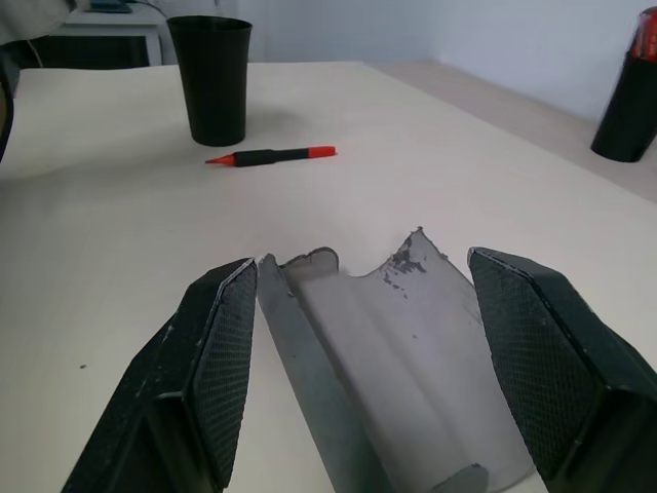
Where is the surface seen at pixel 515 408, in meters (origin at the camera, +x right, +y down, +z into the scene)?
(0.038, 0.032, 0.079)

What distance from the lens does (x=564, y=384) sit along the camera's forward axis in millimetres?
64

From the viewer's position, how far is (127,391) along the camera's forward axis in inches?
2.32

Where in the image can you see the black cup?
(215, 76)

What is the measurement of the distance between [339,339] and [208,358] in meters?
0.169

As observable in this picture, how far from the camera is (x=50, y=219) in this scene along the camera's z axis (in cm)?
30.2

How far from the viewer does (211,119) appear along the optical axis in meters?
0.415

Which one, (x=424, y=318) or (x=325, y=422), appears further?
(x=424, y=318)

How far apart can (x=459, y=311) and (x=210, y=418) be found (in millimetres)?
193

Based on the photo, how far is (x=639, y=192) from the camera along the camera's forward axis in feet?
1.422

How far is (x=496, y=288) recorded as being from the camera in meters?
0.087

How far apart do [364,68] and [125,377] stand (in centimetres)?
79.9

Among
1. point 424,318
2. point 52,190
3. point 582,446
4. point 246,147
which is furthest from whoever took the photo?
point 246,147

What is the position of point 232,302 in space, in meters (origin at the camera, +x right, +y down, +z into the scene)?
(-0.018, 0.011, 0.079)

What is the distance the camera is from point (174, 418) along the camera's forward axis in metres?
0.059

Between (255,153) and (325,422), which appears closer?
(325,422)

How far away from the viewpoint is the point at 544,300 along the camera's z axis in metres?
0.070

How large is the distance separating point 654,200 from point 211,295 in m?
0.508
